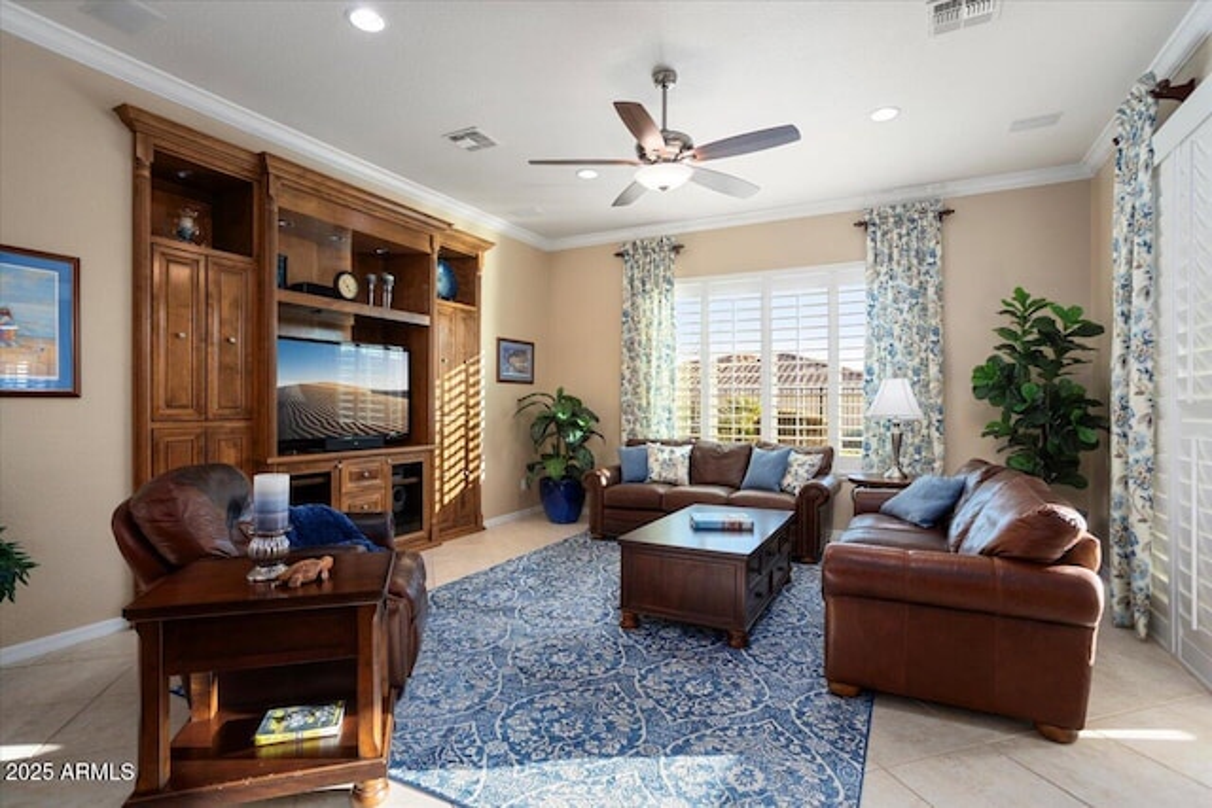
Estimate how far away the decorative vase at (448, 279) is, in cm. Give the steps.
Edges: (447, 261), (447, 300)
Physical size: about 37.3 cm
Size in the image = 300 - 261 = 39 px
Focal length: about 610 px
Depth = focal length * physical size / size in the image = 610 * 37.3 / 39 = 583.4 cm
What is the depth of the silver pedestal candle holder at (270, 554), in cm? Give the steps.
Edges: (267, 534), (267, 582)
Physical size: about 14.9 cm
Size in the image = 582 - 534 = 48 px
Depth = focal length * physical size / size in the image = 610 * 14.9 / 48 = 189.4 cm
